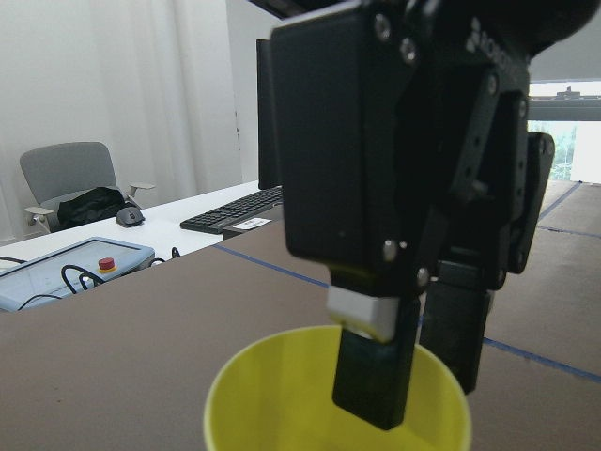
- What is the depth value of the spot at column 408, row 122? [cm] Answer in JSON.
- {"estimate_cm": 11.3}
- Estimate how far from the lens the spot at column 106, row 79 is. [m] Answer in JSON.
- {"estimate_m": 2.411}
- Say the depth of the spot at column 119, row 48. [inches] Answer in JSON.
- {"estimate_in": 95.6}
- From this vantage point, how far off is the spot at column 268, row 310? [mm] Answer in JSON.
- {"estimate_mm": 532}
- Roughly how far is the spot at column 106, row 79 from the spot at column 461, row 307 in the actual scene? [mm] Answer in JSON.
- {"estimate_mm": 2645}
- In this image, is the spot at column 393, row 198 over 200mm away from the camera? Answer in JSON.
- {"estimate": false}
